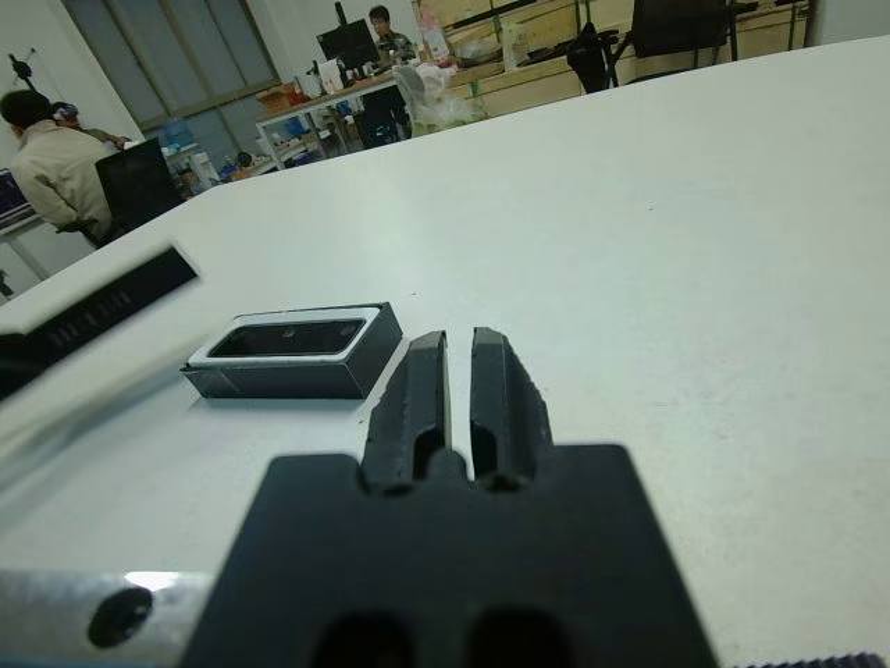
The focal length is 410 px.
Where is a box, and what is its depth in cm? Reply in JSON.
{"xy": [316, 354], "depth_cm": 18.7}
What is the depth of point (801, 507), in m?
0.105
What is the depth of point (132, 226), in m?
1.898
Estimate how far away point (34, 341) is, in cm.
20.9
